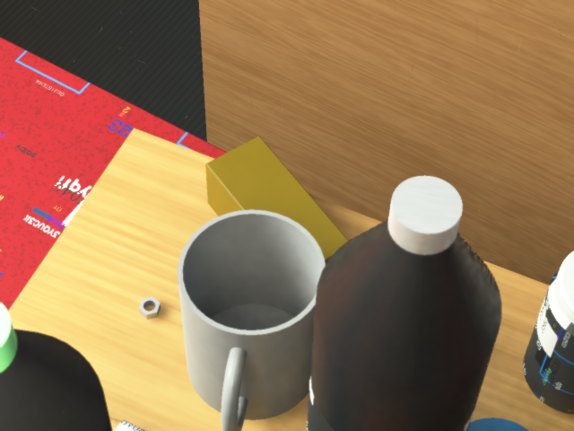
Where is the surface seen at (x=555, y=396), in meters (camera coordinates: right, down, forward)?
(0.172, 0.116, 0.791)

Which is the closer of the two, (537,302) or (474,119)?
(537,302)

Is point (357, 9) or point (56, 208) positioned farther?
point (357, 9)

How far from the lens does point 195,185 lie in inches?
35.85

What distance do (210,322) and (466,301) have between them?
8.21 inches

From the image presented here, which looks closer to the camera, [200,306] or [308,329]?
[308,329]

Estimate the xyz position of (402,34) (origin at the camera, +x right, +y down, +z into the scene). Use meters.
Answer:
(0.110, -0.173, 1.185)

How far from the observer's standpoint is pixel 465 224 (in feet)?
4.428

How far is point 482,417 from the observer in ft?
2.646

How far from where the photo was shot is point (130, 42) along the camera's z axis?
83.80 inches

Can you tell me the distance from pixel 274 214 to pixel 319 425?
0.161 meters

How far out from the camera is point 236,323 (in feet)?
2.753

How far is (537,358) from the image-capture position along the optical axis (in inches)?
30.90

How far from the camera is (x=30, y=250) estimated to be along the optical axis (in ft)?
2.880

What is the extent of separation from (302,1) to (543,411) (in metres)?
0.563

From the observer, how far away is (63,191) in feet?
2.980

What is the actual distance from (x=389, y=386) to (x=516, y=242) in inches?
30.97
